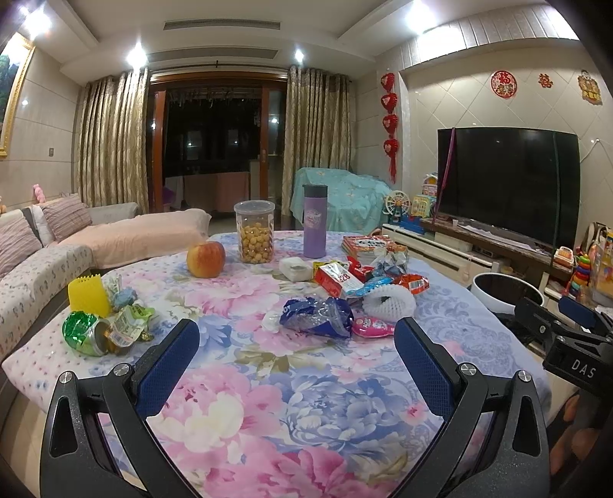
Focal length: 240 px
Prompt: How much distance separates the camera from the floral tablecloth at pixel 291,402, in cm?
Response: The floral tablecloth at pixel 291,402 sits about 21.1 cm away.

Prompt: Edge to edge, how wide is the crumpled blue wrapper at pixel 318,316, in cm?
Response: Roughly 5.1 cm.

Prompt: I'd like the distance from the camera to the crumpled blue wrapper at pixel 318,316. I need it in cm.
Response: Around 31.1 cm.

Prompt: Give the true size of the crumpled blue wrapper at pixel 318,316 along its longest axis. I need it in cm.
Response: Maybe 10.4 cm.

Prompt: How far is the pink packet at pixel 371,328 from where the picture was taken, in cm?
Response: 31.6 cm from the camera.

